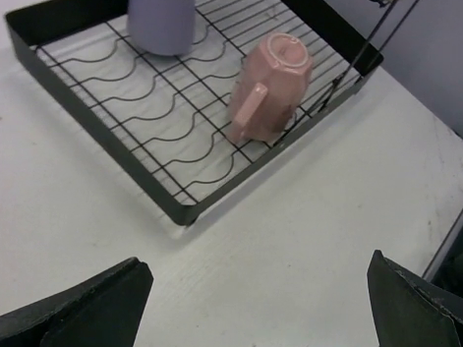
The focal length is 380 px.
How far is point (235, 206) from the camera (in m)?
0.47
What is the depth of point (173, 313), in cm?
39.4
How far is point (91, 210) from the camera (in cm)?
40.9
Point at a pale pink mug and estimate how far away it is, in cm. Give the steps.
Position in the image: (271, 82)
Opposite edges: (250, 140), (291, 35)
Span in the image = √((291 - 250)² + (140 - 35)²) = 113 px
True span ≈ 12.9 cm
Depth = focal length × true span / span in the image = 380 × 12.9 / 113 = 43.4 cm
